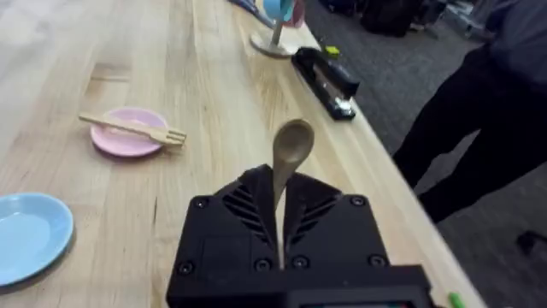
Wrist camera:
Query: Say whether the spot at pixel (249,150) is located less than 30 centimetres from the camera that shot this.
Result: No.
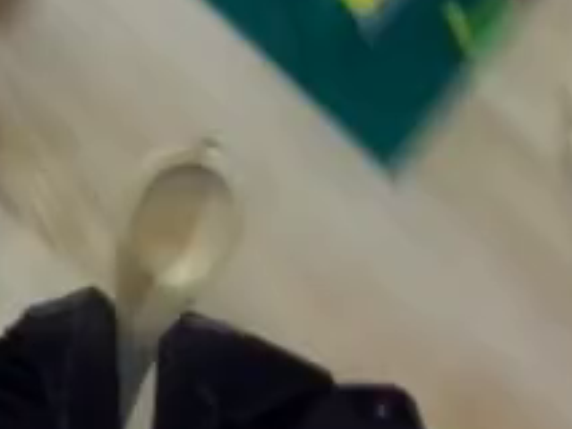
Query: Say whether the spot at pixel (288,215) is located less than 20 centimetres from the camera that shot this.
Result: No.
